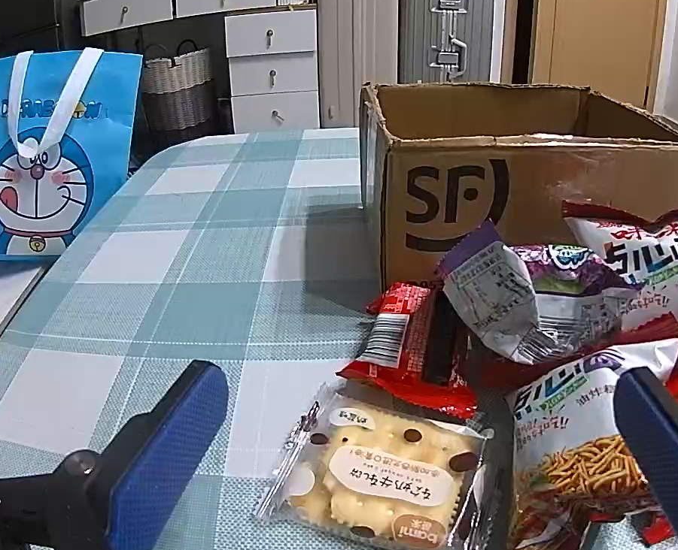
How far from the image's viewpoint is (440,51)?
203.5 cm

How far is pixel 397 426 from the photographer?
0.798 feet

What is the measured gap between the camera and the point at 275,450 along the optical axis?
0.847ft

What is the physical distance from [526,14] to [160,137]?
7.417ft

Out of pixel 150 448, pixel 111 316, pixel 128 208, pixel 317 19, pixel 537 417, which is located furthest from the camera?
pixel 317 19

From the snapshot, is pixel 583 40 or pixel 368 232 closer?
pixel 368 232

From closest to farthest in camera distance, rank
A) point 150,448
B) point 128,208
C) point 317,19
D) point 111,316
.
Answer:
point 150,448 < point 111,316 < point 128,208 < point 317,19

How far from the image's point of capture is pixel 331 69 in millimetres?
2132

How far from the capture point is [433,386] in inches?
10.12

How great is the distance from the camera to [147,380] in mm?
309

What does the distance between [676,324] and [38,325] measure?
48.7 centimetres

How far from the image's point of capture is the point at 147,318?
1.204 ft

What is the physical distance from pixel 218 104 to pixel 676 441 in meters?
2.647

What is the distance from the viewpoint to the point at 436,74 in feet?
6.912

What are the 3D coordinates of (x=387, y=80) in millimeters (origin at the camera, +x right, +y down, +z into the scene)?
(222, -961, 2151)

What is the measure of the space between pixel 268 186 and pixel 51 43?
6.479 ft

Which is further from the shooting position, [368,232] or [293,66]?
[293,66]

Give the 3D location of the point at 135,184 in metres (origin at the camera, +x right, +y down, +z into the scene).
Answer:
(-0.296, -0.121, 0.612)

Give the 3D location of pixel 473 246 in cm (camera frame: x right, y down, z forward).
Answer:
(6.7, -1.4, 22.5)

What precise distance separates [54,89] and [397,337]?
0.634 metres

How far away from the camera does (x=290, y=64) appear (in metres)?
2.138

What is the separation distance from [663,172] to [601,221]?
0.091 meters

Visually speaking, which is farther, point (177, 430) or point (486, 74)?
point (486, 74)
